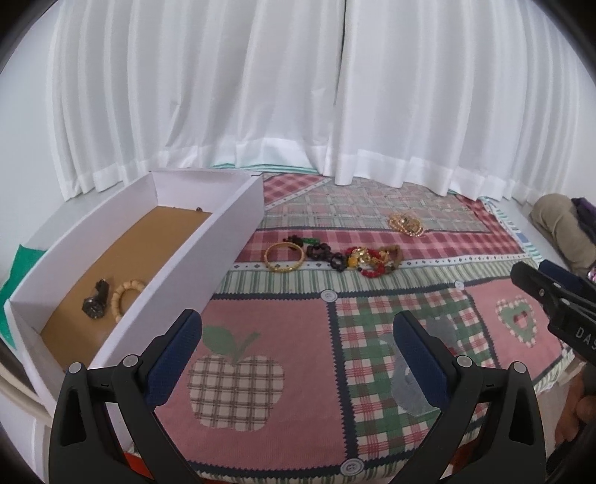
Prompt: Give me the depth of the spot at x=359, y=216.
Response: Around 48.5 cm.

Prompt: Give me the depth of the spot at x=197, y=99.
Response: Around 51.8 cm.

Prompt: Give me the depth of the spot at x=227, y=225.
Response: Around 31.8 cm.

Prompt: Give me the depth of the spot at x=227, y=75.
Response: Around 48.1 cm.

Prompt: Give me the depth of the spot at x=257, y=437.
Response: Around 16.5 cm.

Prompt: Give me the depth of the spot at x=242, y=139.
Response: Around 61.7 cm.

